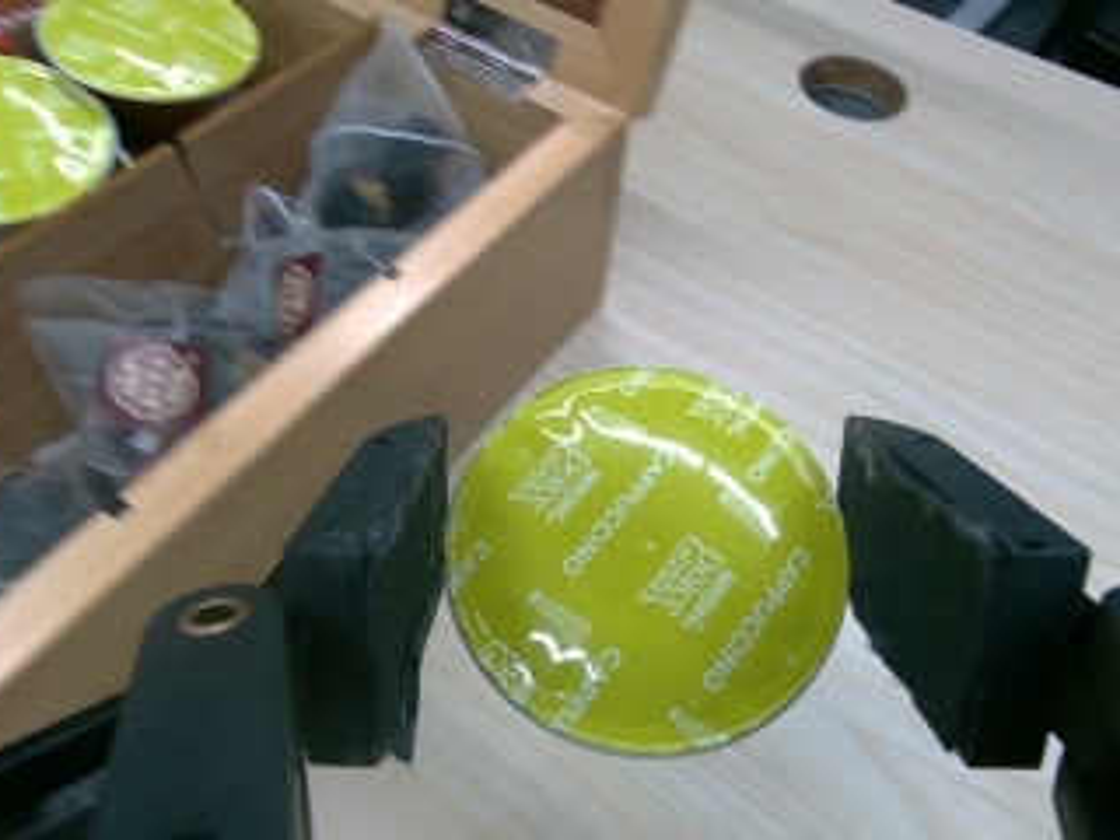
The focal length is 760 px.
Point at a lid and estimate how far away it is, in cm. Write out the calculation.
Location: (645, 533)
Endpoints: (449, 561), (845, 561)
Apparent span = 845 − 449 = 396 px
Physical span ≈ 4.8 cm
Depth = focal length × physical span ÷ apparent span = 760 × 4.8 ÷ 396 = 9.2 cm
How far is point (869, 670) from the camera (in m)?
0.20
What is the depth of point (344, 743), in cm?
7.3
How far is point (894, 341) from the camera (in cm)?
26.3
